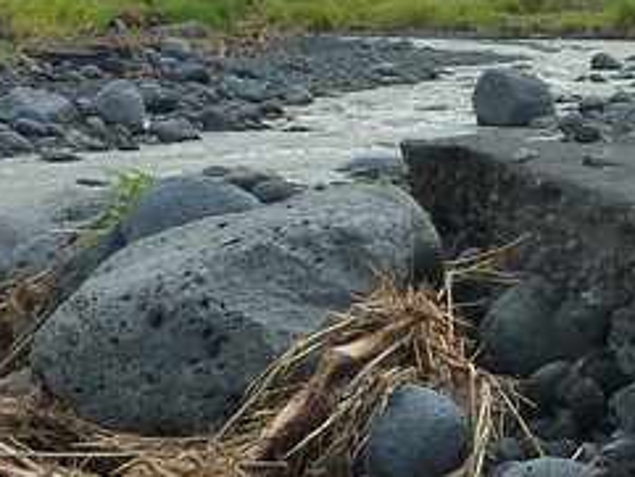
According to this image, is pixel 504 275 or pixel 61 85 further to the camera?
pixel 61 85

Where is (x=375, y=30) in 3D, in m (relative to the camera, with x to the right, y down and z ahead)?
(0.82, -2.89, 25.43)

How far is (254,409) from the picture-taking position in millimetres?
3905

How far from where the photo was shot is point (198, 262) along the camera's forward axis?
164 inches

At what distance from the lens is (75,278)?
4.94 meters

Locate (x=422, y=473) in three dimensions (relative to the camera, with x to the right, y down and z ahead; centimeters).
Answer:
(21, 47, 365)

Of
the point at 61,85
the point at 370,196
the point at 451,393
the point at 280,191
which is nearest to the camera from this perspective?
the point at 451,393

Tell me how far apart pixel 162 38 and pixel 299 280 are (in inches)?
494

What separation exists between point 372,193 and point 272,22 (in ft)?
59.6

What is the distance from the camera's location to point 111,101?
40.4 ft

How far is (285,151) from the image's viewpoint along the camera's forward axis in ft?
36.0

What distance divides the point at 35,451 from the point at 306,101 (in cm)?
1040

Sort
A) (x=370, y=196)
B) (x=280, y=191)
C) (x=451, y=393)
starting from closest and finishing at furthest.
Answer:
(x=451, y=393) < (x=370, y=196) < (x=280, y=191)

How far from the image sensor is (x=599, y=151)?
210 inches

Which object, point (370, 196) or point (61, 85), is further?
point (61, 85)

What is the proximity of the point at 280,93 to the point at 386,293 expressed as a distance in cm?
1002

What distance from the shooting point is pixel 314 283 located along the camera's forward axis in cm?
419

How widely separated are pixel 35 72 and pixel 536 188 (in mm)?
9420

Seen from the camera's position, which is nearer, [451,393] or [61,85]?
[451,393]

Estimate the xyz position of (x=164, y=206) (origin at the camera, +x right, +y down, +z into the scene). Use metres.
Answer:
(-0.40, -0.08, 4.97)

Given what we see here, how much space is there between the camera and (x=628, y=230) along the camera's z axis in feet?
13.2

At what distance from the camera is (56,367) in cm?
418

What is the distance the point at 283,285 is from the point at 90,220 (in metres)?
1.48
